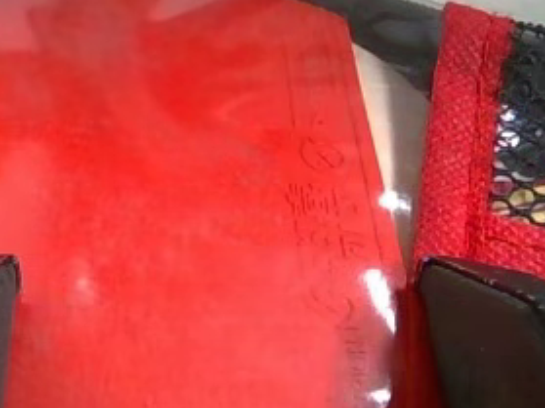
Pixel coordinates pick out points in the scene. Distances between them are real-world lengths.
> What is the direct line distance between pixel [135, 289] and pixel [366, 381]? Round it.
Approx. 4 centimeters.
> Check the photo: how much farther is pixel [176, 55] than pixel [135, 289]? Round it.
Approx. 4 centimeters.
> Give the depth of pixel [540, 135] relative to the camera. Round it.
Approx. 13 centimeters.
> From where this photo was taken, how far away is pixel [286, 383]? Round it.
Approx. 10 centimeters.
